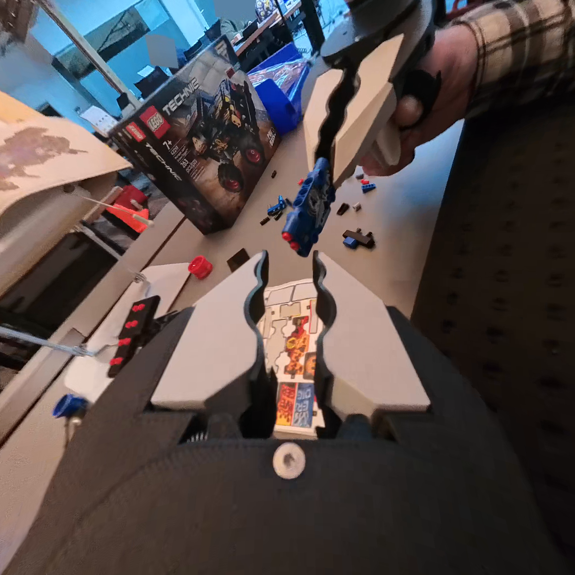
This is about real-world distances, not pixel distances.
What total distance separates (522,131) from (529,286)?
16.4 centimetres

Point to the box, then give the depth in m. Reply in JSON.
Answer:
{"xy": [200, 147], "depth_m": 0.382}

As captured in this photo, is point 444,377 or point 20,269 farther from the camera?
point 20,269

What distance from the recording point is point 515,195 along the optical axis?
18.9 centimetres

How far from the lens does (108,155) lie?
33.1 cm

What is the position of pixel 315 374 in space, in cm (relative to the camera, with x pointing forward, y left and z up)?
(8.0, -0.9, -2.7)

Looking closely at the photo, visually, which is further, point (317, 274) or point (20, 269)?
point (20, 269)

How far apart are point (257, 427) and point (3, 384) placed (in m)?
3.420

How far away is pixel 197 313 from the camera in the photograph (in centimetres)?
9.1

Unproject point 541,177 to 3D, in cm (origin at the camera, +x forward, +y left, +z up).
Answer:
(18.8, -19.0, 8.2)

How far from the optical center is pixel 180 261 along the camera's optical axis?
1.505 feet

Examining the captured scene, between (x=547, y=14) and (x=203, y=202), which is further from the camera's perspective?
(x=203, y=202)

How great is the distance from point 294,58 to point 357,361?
763 millimetres

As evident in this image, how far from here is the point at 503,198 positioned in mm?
194

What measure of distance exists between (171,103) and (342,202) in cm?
26.7

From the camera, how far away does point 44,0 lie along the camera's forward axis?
4.219 m

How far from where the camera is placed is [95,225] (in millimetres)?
3452

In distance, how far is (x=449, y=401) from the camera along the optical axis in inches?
2.50
